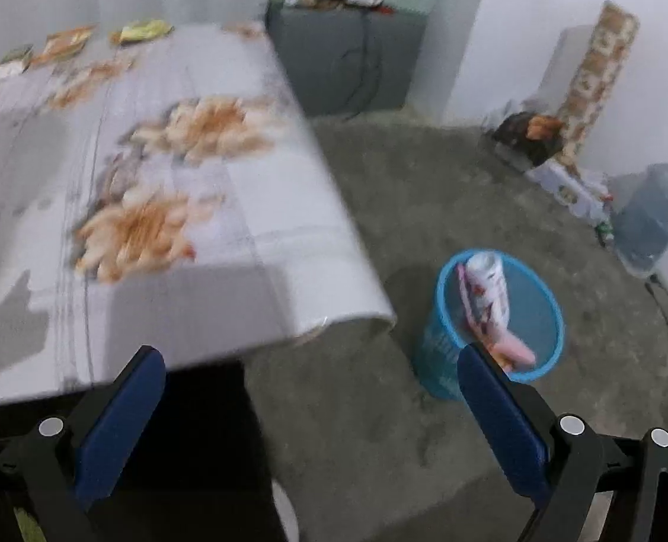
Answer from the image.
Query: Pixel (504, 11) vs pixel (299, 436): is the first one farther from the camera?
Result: yes
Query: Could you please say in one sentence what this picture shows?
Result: It shows a room seen from between two gripper fingers, with a covered table on the left and a small bin holding some rubbish on the floor.
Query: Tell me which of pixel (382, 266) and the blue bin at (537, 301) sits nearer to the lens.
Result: the blue bin at (537, 301)
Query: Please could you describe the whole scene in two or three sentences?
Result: A table with a pale, flower-patterned cover takes up the left side, with a few packets lying near its far end. On the bare grey floor to the right stands an open bin with some items inside, and more clutter is piled against the white wall behind it. The two fingers of a gripper reach in from the bottom of the view.
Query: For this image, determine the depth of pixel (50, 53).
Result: 346 mm
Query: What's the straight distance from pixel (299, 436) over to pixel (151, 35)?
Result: 681 mm
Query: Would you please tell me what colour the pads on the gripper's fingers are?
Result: Dark blue.
